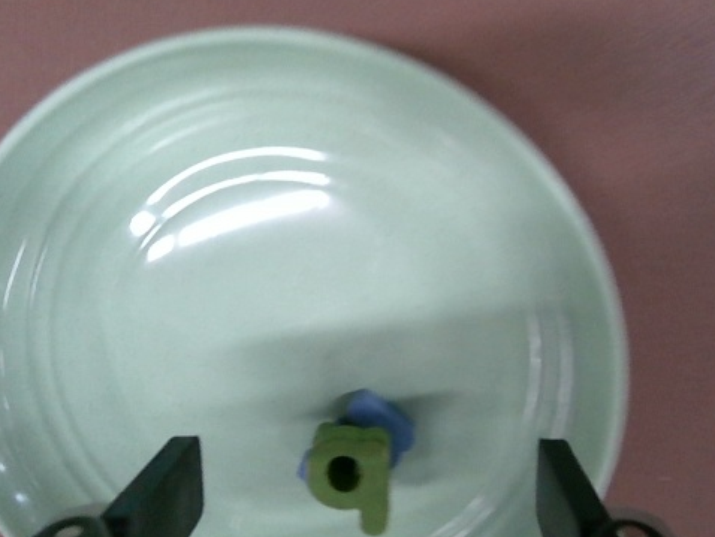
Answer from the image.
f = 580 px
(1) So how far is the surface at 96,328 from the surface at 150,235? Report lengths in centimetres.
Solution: Around 3.7 cm.
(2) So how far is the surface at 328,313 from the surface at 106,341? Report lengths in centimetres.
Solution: Around 7.3 cm.
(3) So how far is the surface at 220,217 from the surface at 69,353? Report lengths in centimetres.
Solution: Around 6.8 cm.
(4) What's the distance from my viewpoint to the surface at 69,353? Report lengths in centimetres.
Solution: Around 19.6 cm.
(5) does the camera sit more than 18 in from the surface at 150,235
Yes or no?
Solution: No.
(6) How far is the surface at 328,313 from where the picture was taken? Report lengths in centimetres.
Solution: Around 18.7 cm.
